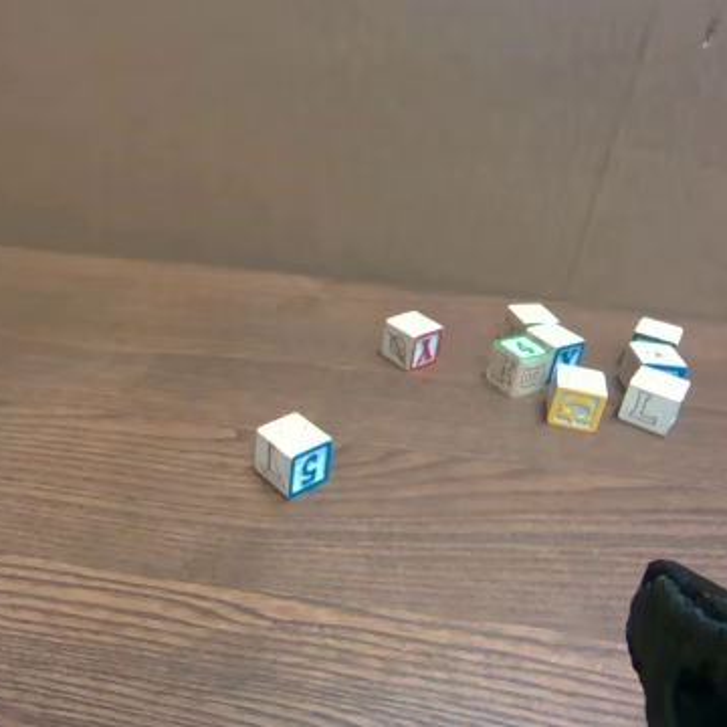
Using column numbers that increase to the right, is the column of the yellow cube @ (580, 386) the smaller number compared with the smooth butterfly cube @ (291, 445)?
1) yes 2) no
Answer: 2
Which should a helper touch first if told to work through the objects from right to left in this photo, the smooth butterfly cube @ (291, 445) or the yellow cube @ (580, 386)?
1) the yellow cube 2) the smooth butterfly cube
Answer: 1
